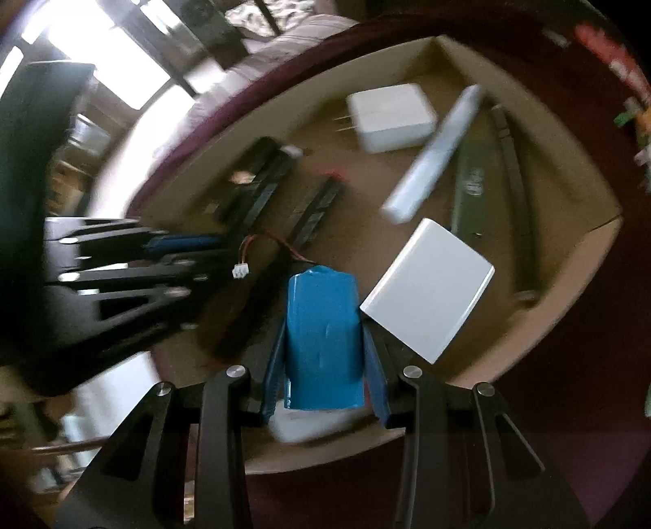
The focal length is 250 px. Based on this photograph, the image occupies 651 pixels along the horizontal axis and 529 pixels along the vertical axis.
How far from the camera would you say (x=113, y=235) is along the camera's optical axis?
10.7 cm

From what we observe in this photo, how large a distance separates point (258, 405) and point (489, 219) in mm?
156

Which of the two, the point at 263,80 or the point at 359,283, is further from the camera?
the point at 263,80

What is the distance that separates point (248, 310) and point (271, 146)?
0.113 metres

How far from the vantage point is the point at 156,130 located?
164.3 centimetres

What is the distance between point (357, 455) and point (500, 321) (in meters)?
0.122

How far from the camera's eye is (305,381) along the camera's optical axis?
9.7 centimetres

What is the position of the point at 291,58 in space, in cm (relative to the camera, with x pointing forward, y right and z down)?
(20.7, -3.5, -23.1)

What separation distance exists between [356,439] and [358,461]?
45mm

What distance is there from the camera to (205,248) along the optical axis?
14.4 cm

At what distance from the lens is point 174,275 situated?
0.340 feet

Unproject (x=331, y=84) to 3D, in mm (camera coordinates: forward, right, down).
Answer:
(145, 6, -130)

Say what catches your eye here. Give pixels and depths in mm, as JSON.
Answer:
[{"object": "white power brick", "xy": [427, 293], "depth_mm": 109}, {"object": "blue battery pack", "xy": [324, 338], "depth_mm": 104}]

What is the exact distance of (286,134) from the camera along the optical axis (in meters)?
0.168

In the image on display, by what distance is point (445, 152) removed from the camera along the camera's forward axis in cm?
13.4

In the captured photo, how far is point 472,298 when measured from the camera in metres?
0.103

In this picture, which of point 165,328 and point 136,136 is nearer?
point 165,328

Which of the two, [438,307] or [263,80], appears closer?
[438,307]
